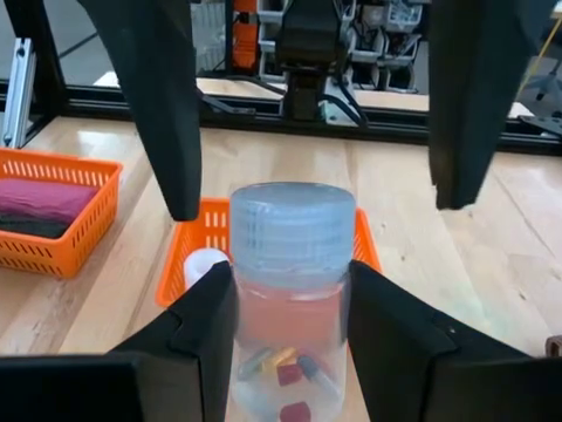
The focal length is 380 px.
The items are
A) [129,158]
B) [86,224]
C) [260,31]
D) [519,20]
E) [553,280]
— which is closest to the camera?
[519,20]

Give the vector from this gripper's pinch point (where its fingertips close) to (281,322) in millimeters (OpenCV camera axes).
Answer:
(-1, 7, -17)

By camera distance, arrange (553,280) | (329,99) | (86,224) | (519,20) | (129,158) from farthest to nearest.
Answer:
(329,99), (129,158), (553,280), (86,224), (519,20)

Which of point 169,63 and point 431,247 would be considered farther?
point 431,247

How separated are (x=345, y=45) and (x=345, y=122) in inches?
3.92

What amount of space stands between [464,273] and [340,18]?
0.310 meters

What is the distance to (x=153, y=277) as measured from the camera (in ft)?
1.037

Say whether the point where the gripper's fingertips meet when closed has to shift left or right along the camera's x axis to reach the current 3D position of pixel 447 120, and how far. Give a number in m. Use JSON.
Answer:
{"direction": "right", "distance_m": 0.035}

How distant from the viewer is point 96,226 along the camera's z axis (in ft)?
1.054

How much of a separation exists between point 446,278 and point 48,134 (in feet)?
1.656

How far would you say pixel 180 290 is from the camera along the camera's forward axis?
0.846 ft

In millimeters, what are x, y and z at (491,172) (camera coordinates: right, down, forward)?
(259, -47, 493)

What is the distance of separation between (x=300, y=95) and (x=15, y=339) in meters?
0.415

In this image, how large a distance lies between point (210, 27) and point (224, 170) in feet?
8.052

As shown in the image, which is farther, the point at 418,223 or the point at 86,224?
the point at 418,223

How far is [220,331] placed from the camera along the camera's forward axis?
0.075 meters

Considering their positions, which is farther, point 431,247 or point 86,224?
point 431,247

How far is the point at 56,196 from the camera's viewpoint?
33.3 centimetres

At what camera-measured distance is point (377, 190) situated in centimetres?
44.4

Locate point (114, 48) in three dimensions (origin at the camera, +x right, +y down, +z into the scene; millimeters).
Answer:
(-35, -34, 77)

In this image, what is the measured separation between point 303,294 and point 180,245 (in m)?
0.207

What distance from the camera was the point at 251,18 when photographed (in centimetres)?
233.8

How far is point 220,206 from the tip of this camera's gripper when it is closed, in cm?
21.3

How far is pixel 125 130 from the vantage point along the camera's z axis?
506 millimetres

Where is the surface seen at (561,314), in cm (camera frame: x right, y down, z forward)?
(22.7, 8.5, 32.6)

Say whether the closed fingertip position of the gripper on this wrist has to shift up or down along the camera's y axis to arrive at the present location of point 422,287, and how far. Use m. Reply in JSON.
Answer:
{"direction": "down", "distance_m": 0.046}

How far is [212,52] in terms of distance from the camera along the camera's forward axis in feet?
8.572
